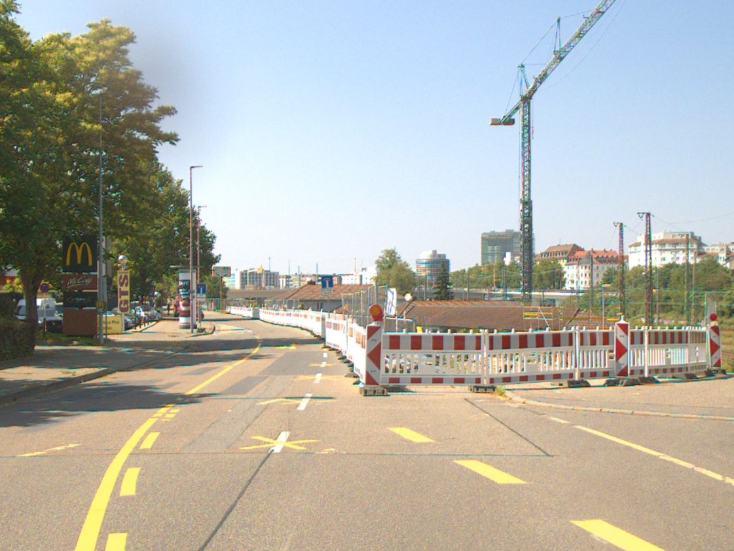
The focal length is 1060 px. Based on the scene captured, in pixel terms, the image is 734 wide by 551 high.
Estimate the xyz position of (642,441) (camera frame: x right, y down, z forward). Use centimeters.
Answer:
(311, 179, 1197)

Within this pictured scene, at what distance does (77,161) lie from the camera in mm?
43979

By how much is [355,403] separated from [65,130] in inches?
962

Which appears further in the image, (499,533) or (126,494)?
(126,494)

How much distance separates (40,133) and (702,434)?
3461cm

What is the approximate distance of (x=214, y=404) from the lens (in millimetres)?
16885

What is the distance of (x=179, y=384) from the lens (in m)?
22.1

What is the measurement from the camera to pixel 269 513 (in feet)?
25.6

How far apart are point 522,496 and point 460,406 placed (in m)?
8.12

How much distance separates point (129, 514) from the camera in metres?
7.77

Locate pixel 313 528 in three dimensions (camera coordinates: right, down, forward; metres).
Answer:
(-0.37, 1.67, 7.28)

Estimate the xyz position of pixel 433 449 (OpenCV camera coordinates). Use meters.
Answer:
(0.71, 1.79, 11.41)

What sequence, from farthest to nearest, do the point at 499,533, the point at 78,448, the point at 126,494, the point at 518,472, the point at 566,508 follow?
the point at 78,448 → the point at 518,472 → the point at 126,494 → the point at 566,508 → the point at 499,533

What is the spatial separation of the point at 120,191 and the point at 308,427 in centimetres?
3452

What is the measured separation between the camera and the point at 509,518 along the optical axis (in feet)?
24.9

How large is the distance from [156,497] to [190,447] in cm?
314

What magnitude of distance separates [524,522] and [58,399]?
42.8 feet

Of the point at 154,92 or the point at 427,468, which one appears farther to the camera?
the point at 154,92

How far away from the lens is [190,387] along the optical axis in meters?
21.1

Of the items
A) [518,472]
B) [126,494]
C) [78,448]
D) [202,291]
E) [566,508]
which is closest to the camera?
[566,508]

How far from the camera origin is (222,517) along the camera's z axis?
24.9 feet

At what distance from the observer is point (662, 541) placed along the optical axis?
6.99 meters

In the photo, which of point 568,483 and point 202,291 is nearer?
point 568,483
